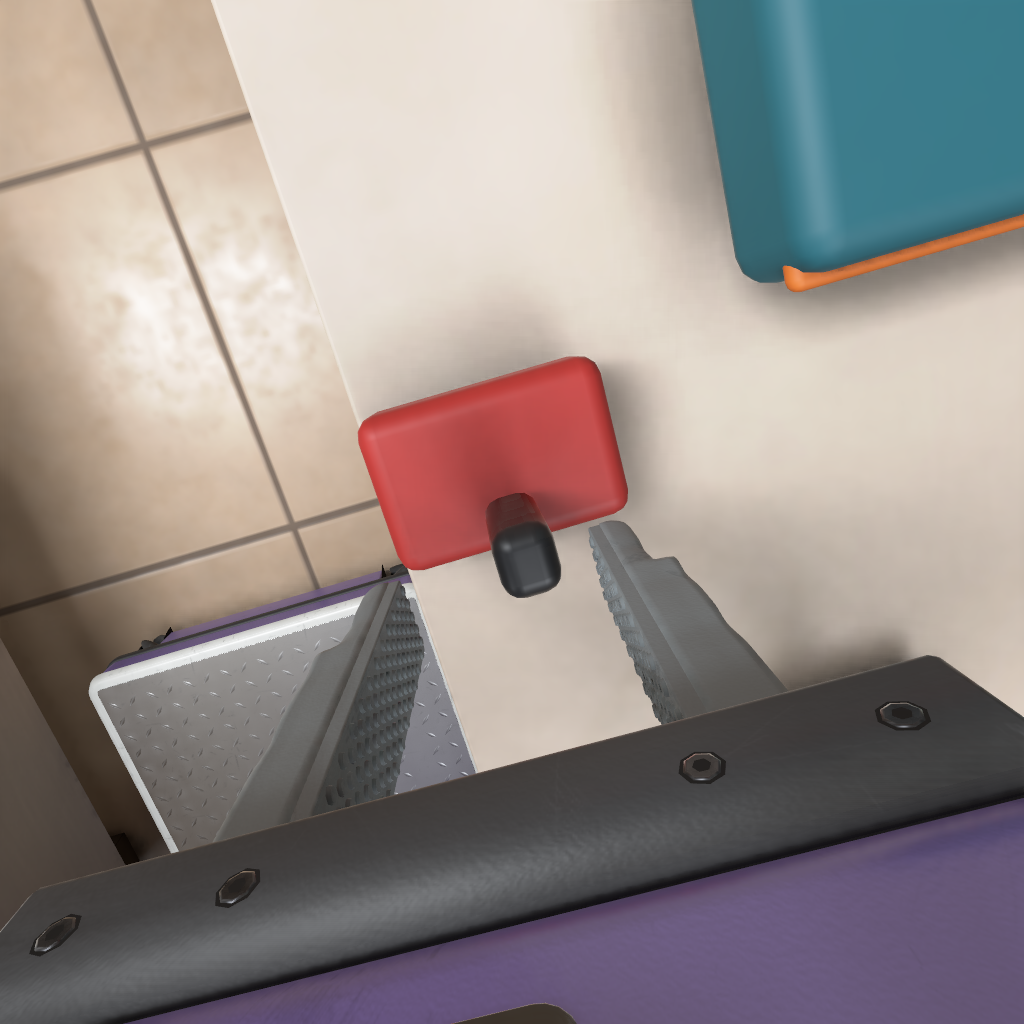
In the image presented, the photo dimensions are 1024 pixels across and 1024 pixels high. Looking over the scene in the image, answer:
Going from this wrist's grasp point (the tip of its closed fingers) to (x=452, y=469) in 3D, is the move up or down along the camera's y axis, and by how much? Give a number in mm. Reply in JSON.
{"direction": "up", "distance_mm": 38}

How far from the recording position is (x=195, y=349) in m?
0.979

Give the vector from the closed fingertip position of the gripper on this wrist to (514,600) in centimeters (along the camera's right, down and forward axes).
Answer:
(0.3, 1.7, 9.7)

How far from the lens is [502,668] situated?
28.9cm

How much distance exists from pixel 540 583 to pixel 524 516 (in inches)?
0.79

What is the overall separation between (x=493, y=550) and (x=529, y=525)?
0.012 meters

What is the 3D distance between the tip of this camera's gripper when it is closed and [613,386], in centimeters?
11.7

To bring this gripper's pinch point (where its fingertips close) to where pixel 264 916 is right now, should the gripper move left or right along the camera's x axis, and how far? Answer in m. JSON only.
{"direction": "left", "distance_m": 0.022}

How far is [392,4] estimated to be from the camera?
0.727 feet

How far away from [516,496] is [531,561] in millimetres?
37

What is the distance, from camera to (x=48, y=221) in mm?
919

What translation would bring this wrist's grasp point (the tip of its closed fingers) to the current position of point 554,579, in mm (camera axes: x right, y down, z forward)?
(14, -4, -9)

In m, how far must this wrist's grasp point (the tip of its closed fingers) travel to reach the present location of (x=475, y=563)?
0.092

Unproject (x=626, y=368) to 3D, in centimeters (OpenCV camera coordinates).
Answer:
(4.8, -6.0, 26.0)

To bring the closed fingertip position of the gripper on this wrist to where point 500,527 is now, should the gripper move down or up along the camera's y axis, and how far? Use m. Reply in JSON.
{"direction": "up", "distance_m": 0.019}

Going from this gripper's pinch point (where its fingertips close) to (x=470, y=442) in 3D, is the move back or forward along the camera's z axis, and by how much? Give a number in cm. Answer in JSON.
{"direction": "forward", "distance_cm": 3.3}

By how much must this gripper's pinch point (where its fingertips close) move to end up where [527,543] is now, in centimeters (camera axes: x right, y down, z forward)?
(0.6, -1.4, -1.3)

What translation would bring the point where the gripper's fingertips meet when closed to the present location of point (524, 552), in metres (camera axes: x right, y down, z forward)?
(0.006, -0.012, -0.013)

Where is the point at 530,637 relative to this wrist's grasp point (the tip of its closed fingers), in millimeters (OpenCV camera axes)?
(11, 35, 102)

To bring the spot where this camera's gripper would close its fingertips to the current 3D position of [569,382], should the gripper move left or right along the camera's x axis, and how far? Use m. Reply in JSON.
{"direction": "right", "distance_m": 0.022}
